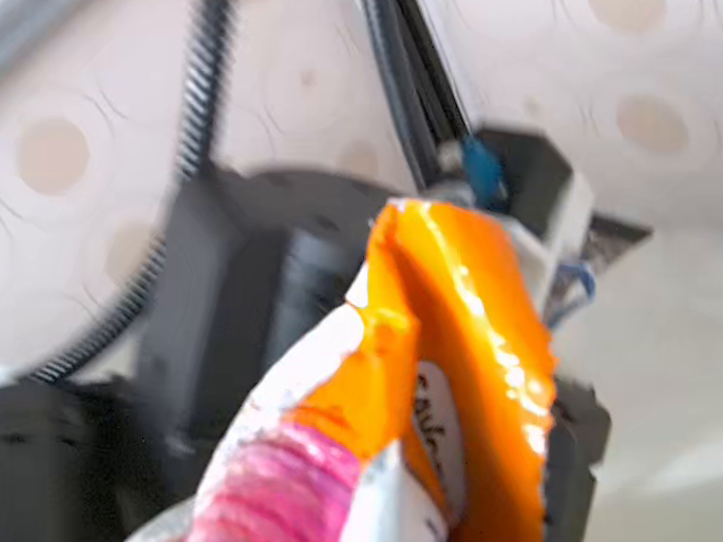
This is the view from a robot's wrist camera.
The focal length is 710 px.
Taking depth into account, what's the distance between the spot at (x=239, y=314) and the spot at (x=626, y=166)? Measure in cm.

Around 57.6 centimeters.

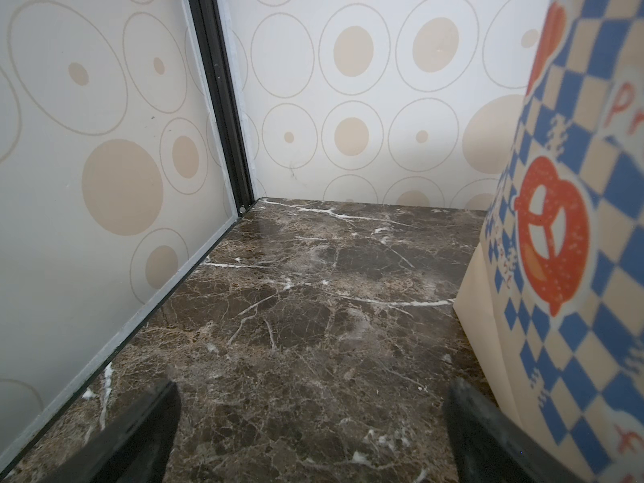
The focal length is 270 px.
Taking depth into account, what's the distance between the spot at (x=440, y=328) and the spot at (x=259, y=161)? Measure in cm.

Around 41.0 centimeters.

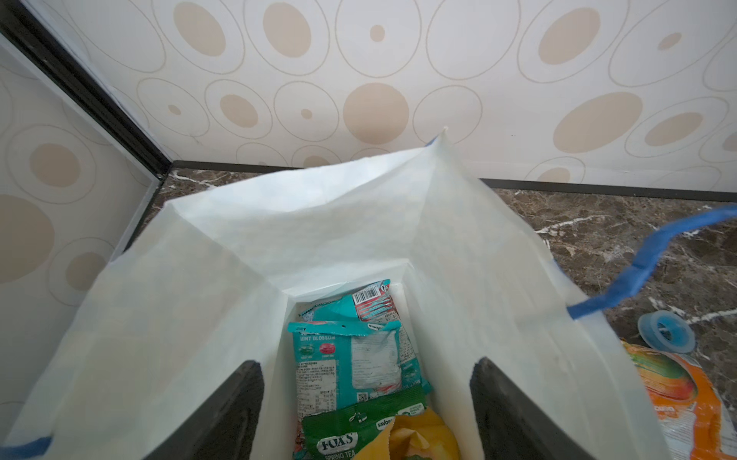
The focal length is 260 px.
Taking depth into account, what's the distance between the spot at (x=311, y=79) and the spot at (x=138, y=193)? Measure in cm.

Around 41.5 centimeters.

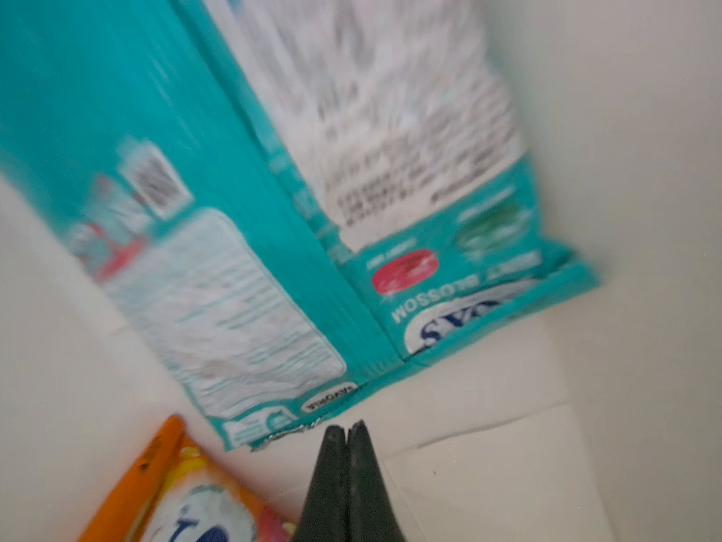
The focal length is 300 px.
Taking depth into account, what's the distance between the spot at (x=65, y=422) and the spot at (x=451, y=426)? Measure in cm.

Around 16.0 centimeters.

